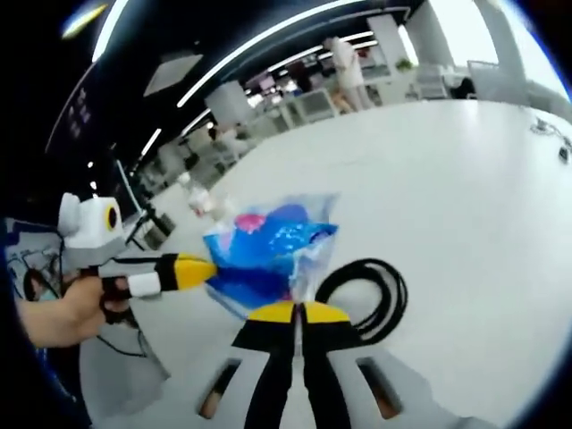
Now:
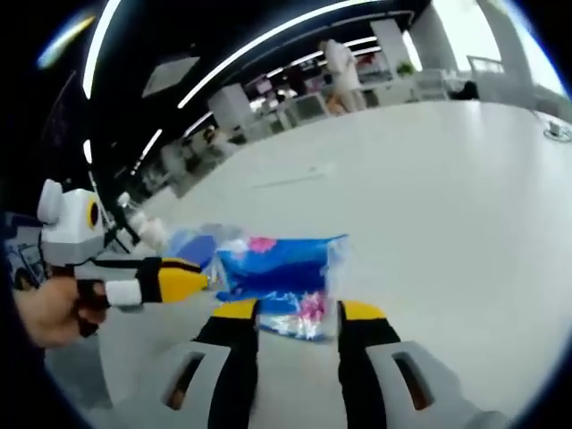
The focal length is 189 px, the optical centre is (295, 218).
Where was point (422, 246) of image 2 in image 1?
[456, 196]
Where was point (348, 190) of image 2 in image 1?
[401, 169]
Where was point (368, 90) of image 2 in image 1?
[369, 85]
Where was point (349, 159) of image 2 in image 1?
[391, 148]
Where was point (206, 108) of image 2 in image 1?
[203, 106]
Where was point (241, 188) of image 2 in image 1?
[297, 171]
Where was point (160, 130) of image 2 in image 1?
[159, 129]
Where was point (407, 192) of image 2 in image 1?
[440, 170]
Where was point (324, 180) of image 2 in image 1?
[379, 163]
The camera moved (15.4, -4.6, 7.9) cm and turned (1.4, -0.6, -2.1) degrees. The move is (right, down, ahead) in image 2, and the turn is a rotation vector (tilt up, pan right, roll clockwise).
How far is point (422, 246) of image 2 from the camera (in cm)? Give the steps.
Same point in image 1: (456, 196)
Lens distortion: too large to triangulate
Depth by eye ≈ 14.5 cm
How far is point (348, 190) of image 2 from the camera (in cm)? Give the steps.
Same point in image 1: (401, 169)
Lens distortion: too large to triangulate
Depth by eye ≈ 26.5 cm
